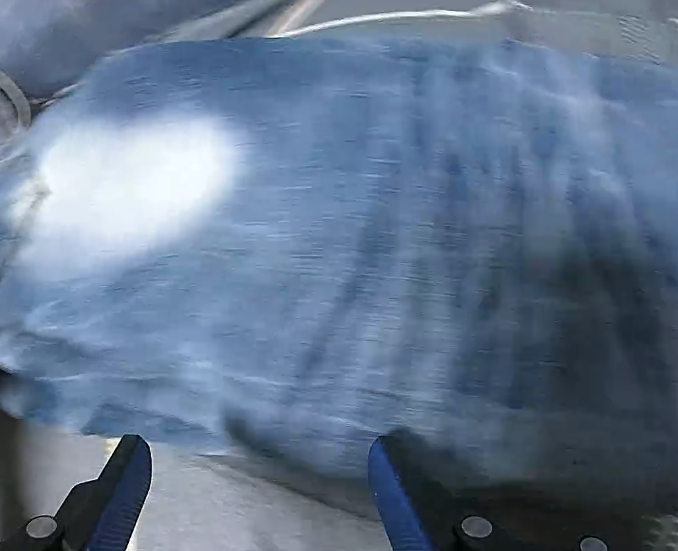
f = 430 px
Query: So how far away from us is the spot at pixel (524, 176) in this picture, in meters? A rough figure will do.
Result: about 0.13m
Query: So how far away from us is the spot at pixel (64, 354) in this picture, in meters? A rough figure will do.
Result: about 0.17m
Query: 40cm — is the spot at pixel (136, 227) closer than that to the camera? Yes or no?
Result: yes
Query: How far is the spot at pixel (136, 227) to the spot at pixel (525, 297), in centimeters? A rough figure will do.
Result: about 17cm
